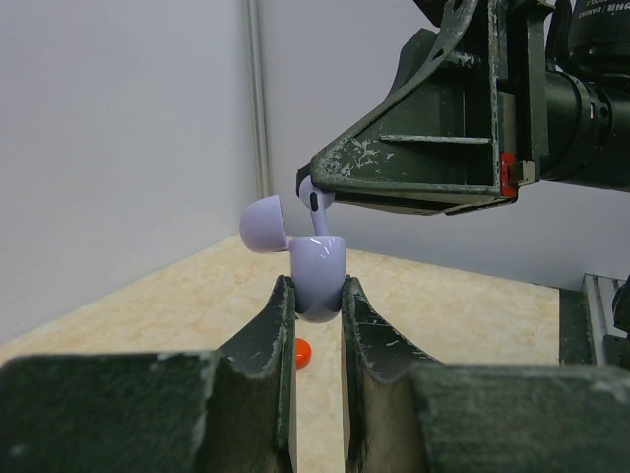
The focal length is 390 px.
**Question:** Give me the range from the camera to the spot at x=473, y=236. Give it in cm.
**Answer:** I'd estimate 78.1 centimetres.

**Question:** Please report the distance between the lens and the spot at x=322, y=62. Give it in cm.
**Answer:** About 82.5 centimetres from the camera.

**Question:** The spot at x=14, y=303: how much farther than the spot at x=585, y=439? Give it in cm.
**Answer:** 53.6 centimetres.

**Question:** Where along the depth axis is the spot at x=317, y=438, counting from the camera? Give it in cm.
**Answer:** Maybe 39.6 centimetres.

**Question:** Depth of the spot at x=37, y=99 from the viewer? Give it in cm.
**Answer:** Around 54.2 centimetres.

